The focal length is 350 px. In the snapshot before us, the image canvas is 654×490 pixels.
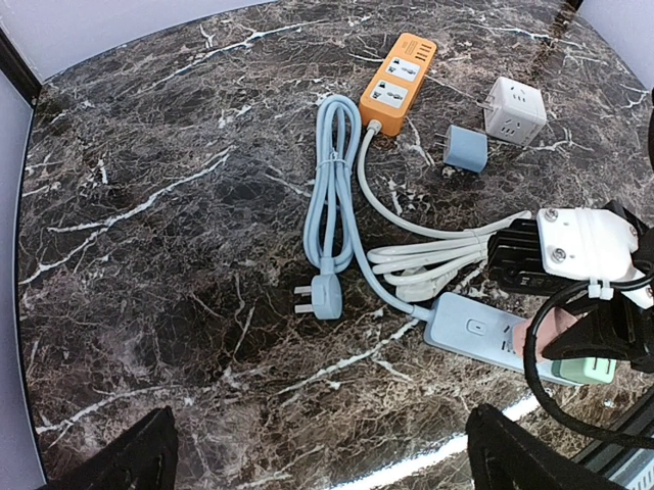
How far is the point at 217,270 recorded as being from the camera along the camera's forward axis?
305 mm

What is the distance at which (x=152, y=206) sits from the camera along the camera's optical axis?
1.071 ft

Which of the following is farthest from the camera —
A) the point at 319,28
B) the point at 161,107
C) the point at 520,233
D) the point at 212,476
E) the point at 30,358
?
the point at 319,28

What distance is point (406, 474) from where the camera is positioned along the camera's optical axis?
246 mm

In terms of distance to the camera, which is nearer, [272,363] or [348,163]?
[272,363]

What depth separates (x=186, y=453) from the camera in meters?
0.247

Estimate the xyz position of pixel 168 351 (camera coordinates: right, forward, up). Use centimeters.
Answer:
(-13.1, 27.8, -9.2)

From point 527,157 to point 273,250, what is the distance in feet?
1.035

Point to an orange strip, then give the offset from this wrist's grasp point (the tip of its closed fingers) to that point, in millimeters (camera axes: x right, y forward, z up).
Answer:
(399, 77), offset (88, 263, 244)

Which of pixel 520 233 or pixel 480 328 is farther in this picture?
pixel 480 328

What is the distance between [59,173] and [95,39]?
258mm

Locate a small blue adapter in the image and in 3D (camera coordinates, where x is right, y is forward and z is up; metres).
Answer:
[467,148], at (0.152, 0.327, 0.100)

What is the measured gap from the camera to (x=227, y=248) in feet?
1.026

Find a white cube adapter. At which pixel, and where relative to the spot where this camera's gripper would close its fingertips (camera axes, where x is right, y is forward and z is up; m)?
[514, 105], offset (0.208, 0.224, 0.205)

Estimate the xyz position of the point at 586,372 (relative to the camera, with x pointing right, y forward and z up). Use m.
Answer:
(0.209, 0.206, -0.098)

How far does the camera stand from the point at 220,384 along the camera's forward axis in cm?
27.0

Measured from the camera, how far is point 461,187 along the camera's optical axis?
0.342 meters

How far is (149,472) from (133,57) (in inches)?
20.72

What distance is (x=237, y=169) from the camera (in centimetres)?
34.2

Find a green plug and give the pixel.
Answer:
[588,370]

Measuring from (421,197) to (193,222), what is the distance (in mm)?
223
